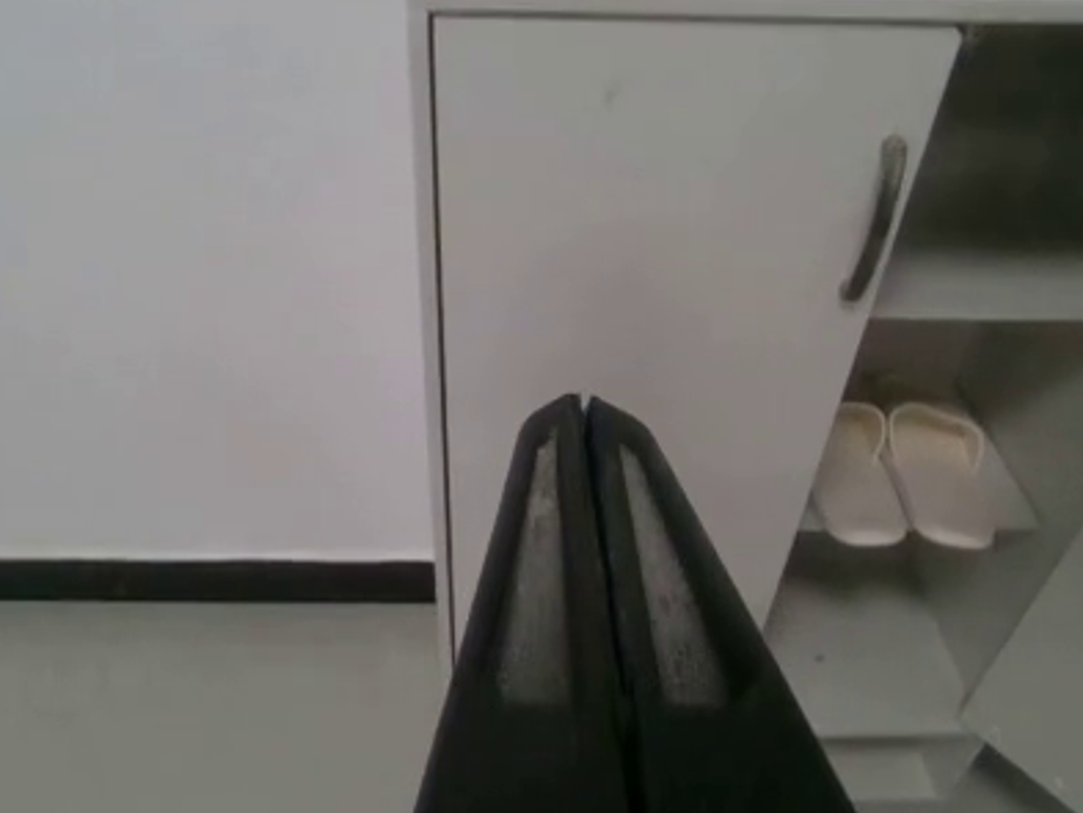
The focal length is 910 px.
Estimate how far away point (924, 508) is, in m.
0.696
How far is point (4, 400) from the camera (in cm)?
84.4
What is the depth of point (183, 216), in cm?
72.5
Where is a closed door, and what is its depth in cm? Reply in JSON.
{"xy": [679, 208], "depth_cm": 43.4}
